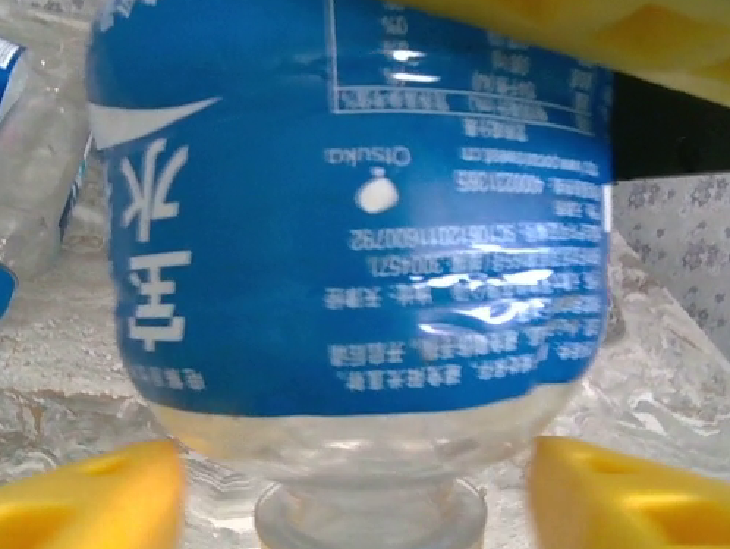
Depth order question: does the point at (613, 408) come after the point at (532, 210) going away from the camera? yep
Estimate the true distance between the point at (532, 210) and the point at (60, 523). (Unit: millimeters) The estimated distance from the point at (60, 523) to the point at (532, 210) is 67mm.
closest to cam between the point at (582, 429) and the point at (78, 526)? In the depth comparison of the point at (582, 429) and the point at (78, 526), the closer one is the point at (78, 526).
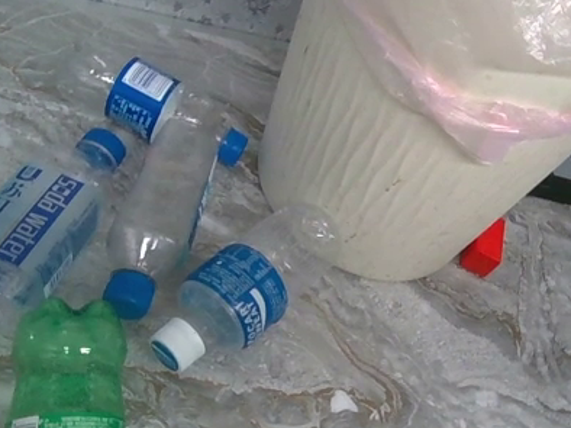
Depth order question: does the small red block near (486, 248) come after the green bottle near (65, 401) going away from the camera? yep
Estimate the true distance between the green bottle near (65, 401) and the bin near (355, 148). (Unit: millimeters) The estimated distance from the bin near (355, 148) to the green bottle near (65, 401) is 235mm.
closest to cam between the bin near (355, 148) and the point at (121, 417)? In the depth comparison of the bin near (355, 148) and the point at (121, 417), the closer one is the point at (121, 417).
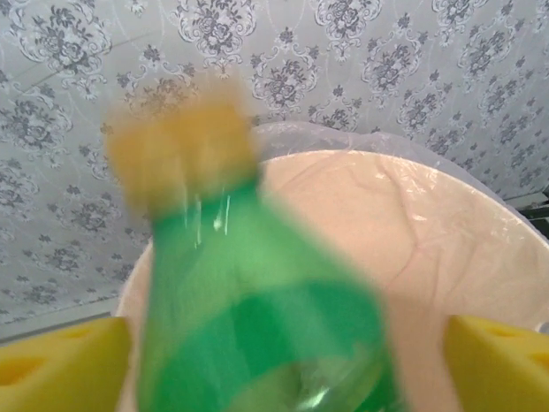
Depth order question: does the point at (473, 185) come after the point at (26, 278) going away from the camera? nope
Estimate the true distance between the point at (26, 278) and the point at (397, 21). (Unit: millimeters) The estimated distance from the point at (397, 21) to the point at (26, 278) is 523mm.
closest to cam between the point at (307, 40) and the point at (488, 43)? In the depth comparison of the point at (307, 40) and the point at (488, 43), the closer one is the point at (307, 40).
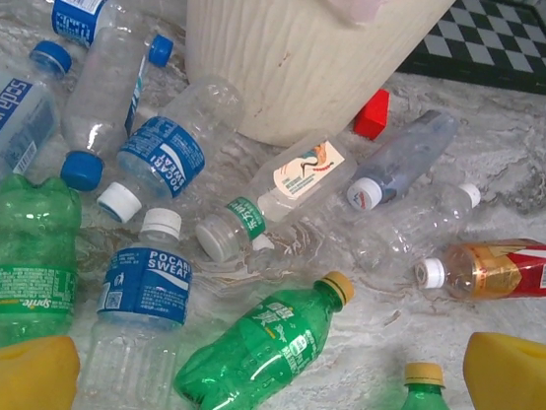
Depth order question: does the point at (399, 390) come after the green bottle near (259, 364) going away from the camera? yep
Estimate the true distance between the point at (342, 152) and the point at (249, 350). (Unit: millimeters) The estimated distance from the point at (249, 350) to the point at (342, 152) is 205mm.
closest to cam between the point at (102, 163) and the point at (434, 251)? In the depth comparison of the point at (102, 163) and the point at (434, 251), the closer one is the point at (102, 163).
